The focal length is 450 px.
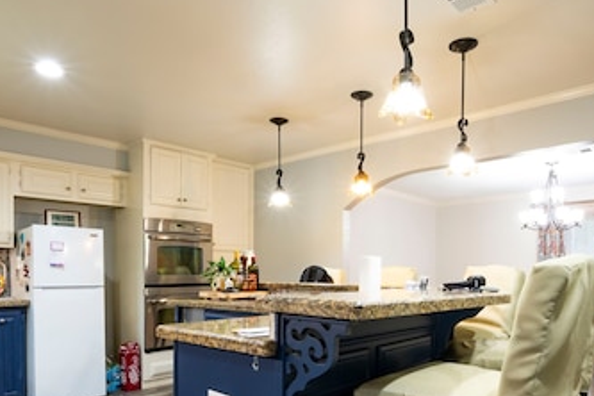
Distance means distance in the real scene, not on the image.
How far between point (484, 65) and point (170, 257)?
3.50m

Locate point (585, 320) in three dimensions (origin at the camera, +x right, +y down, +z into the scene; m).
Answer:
(0.92, 0.39, 1.32)

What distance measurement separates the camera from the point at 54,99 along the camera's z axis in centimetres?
384

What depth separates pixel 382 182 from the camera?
14.5ft

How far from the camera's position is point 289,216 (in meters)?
5.21

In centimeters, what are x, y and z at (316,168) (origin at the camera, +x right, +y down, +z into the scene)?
(24, -29, 503)

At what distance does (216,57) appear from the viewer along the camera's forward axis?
3053 millimetres

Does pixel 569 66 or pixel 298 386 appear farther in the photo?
pixel 569 66

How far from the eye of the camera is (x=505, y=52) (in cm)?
279

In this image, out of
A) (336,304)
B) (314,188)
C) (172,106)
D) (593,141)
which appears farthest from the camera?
(314,188)

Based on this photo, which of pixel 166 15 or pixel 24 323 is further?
pixel 24 323

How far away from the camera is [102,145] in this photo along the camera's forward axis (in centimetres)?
497

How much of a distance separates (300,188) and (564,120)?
9.00 feet

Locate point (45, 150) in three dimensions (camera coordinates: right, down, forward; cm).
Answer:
(-236, -41, 461)

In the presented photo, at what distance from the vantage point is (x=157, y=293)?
4.67 m

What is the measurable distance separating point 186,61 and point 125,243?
2.56m

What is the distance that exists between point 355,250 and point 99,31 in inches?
196

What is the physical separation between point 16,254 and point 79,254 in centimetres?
60

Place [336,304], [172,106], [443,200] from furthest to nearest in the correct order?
1. [443,200]
2. [172,106]
3. [336,304]

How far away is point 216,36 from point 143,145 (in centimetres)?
235

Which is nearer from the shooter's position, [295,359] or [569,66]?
[295,359]

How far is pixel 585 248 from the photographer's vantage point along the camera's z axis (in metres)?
6.42

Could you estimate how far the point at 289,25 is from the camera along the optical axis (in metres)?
2.64
